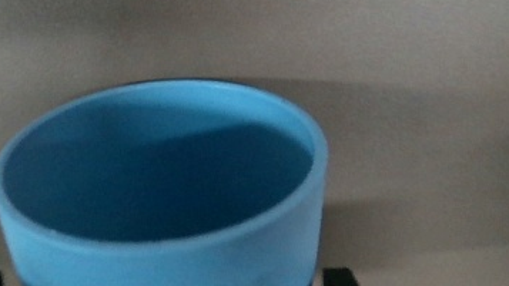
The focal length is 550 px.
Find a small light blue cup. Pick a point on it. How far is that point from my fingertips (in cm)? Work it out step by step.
Where the fingertips would meet: pixel (165, 283), depth ≈ 16.4 cm
Small light blue cup: pixel (158, 202), depth ≈ 17.4 cm
Ahead = object depth - fingertip depth = 17.4 - 16.4 = 1.0 cm
Right of the fingertips ≈ -0.3 cm
Down from the fingertips ≈ -2.2 cm
Distance = √(ahead² + right² + down²) = √(1.0² + (-0.3)² + (-2.2)²) = 2.4 cm
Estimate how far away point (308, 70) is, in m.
0.162
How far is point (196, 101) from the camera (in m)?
0.164
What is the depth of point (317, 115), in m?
0.166
